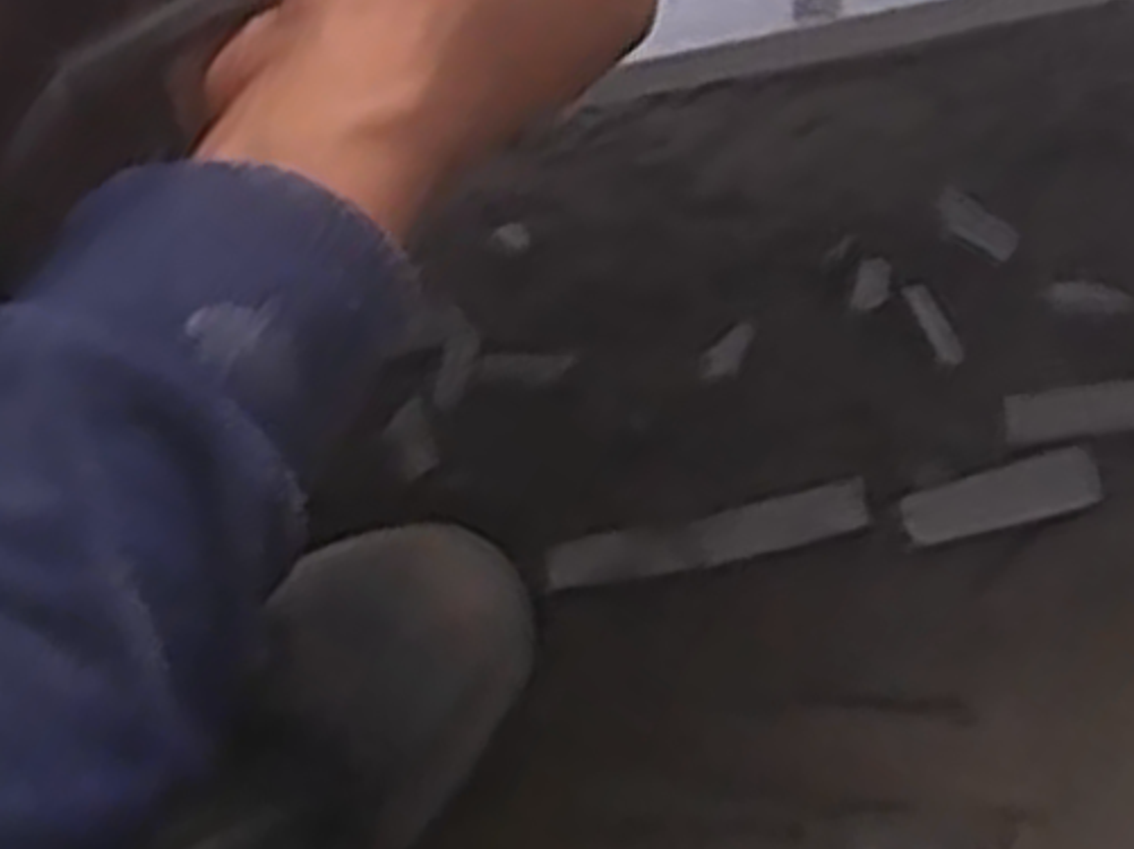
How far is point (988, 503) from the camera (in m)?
0.671
